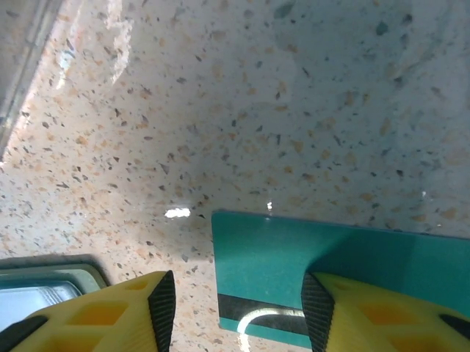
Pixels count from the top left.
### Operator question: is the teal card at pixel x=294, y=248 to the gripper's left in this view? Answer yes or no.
no

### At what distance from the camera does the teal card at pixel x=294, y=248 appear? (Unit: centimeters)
8.8 centimetres, roughly.

